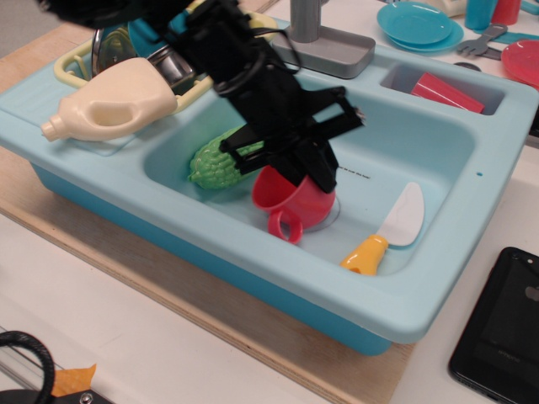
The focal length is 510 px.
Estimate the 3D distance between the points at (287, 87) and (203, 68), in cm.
6.1
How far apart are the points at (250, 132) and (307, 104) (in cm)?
4.6
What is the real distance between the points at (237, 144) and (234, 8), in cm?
9.4
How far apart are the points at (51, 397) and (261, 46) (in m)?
0.234
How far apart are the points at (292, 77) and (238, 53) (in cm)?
6.1
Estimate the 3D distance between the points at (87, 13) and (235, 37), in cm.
8.9
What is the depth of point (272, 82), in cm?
32.2
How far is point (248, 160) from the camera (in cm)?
36.8
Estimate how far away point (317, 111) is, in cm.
32.3
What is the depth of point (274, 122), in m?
0.331
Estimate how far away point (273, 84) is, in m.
0.322
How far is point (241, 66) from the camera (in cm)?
30.6
